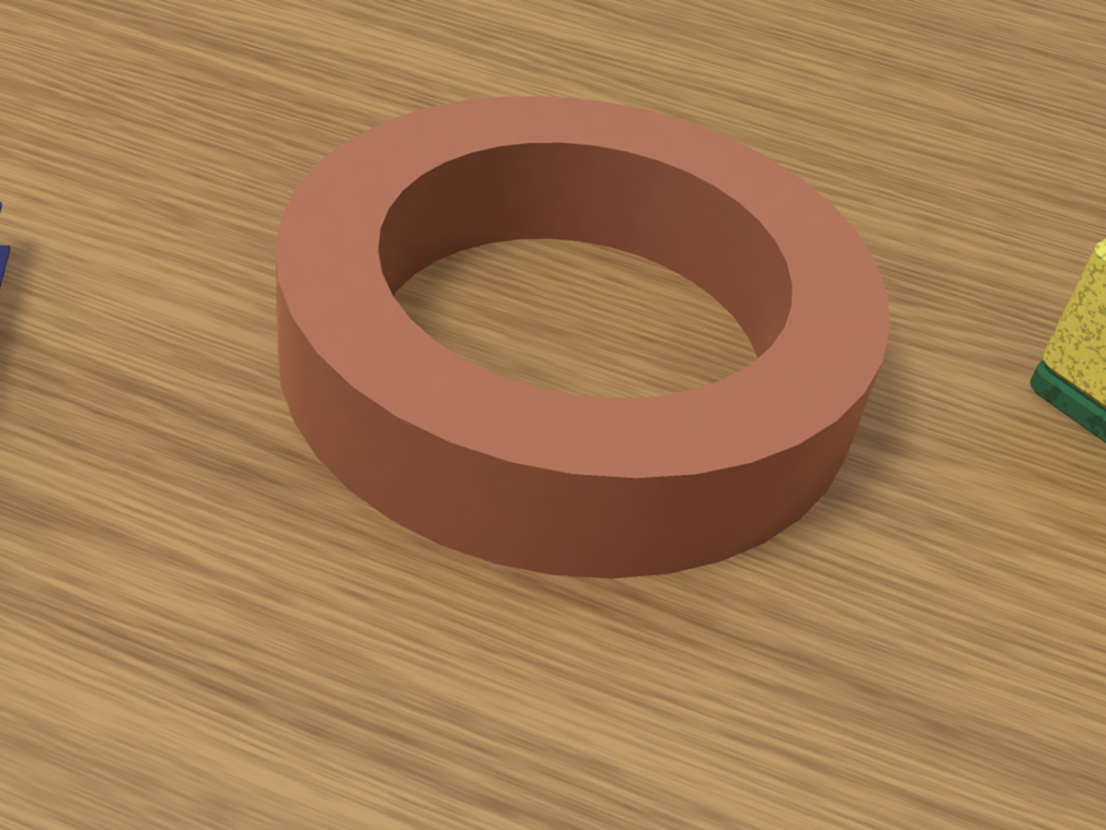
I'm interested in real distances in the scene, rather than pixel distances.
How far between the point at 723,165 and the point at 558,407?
84mm

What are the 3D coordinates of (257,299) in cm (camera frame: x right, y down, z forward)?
(-5.8, -2.3, 26.6)

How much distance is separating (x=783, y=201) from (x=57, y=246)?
0.144 m

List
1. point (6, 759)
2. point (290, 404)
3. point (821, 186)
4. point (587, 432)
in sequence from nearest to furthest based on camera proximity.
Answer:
point (6, 759) < point (587, 432) < point (290, 404) < point (821, 186)

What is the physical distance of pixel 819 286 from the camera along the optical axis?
0.250m

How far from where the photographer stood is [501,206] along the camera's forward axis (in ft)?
0.926

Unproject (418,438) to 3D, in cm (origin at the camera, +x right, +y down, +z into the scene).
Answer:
(-2.1, 0.4, 21.2)

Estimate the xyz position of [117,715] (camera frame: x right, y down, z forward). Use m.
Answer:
(-0.062, 0.043, 0.195)

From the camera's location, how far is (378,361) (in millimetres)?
221

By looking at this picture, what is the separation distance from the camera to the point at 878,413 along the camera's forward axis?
0.263m

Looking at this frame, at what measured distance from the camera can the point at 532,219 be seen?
287 mm

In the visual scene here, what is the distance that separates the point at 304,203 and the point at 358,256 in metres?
0.018

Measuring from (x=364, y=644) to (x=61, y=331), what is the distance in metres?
0.091

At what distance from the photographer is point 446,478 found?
0.215m

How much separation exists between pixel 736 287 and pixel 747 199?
0.018 metres

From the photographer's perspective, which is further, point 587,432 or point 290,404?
point 290,404

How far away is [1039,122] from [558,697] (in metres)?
0.230

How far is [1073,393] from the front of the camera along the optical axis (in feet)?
0.873

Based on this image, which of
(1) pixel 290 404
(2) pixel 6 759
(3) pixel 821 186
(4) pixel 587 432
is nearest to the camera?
(2) pixel 6 759

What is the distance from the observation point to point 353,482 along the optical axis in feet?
0.754

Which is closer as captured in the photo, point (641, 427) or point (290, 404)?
point (641, 427)

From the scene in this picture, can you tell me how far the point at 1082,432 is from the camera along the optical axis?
0.267 meters

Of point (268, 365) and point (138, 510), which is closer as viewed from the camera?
point (138, 510)
